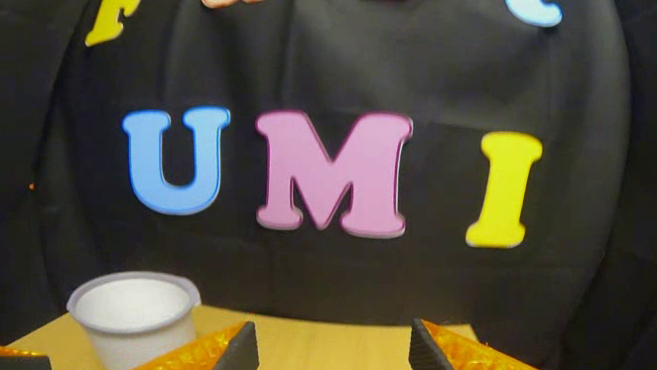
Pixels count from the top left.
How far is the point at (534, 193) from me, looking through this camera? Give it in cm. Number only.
73.3
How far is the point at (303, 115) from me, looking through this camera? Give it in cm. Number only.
78.5
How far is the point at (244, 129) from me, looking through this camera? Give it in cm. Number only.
82.1
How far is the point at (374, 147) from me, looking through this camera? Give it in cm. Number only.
77.4
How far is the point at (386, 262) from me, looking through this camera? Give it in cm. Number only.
82.1
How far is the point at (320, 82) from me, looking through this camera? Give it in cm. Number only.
76.5
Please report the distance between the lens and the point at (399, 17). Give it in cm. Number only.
71.6
